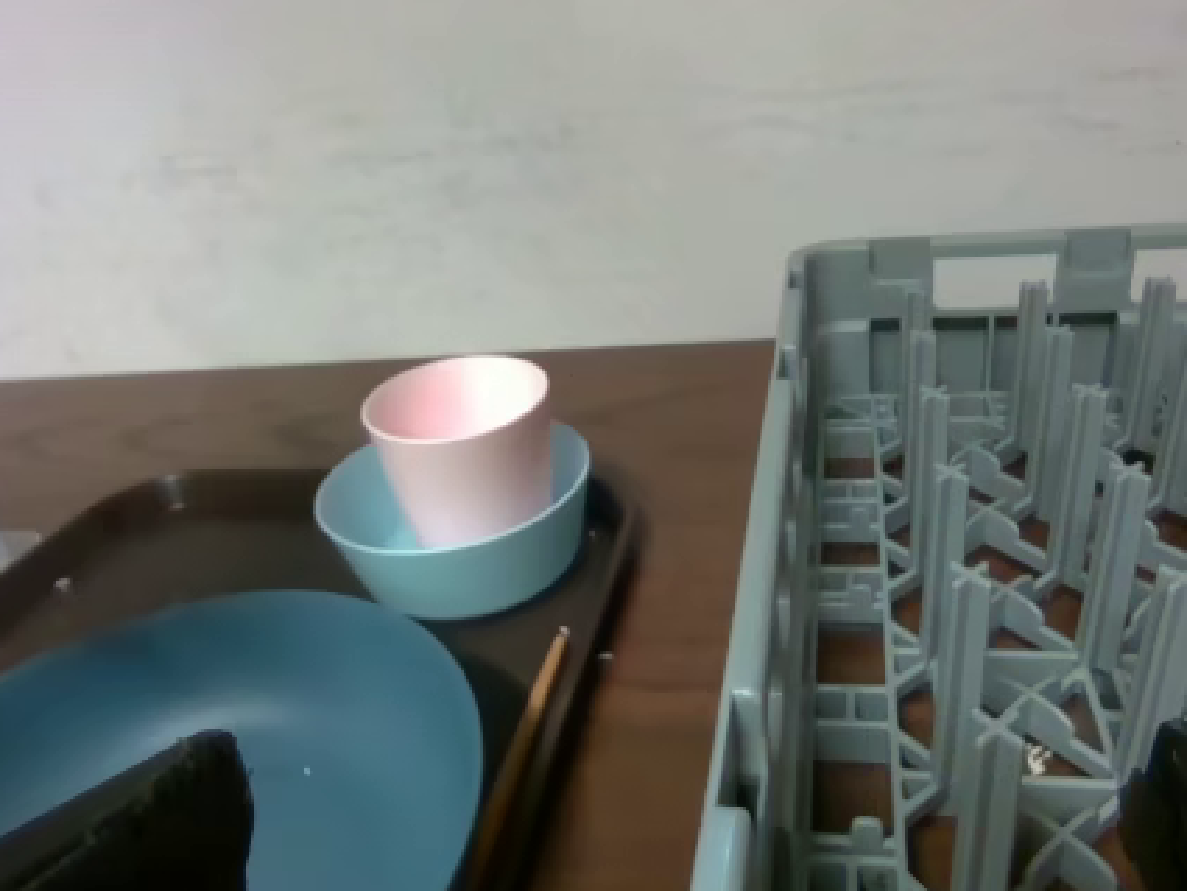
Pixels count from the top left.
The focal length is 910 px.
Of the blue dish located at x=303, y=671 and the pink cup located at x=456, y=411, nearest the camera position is the blue dish.
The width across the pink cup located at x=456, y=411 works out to 6.7 cm.
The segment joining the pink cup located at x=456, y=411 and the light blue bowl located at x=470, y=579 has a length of 7.5 cm.
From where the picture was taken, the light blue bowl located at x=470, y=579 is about 36.3 cm away.
